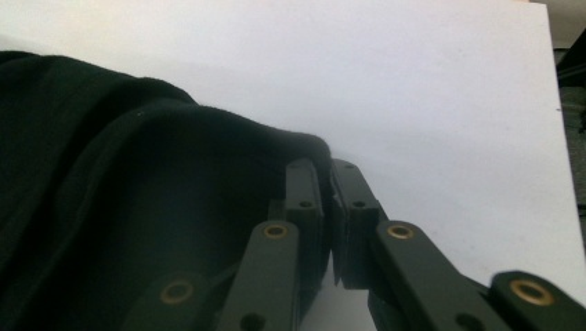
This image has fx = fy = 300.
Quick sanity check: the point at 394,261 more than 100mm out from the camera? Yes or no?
No.
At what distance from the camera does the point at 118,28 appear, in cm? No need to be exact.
It's roughly 25cm from the lens.
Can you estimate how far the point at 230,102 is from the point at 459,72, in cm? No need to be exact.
About 15cm.
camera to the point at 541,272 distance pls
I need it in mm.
About 127mm.
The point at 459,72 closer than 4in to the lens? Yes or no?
No.
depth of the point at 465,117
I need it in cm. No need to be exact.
About 18cm from the camera.
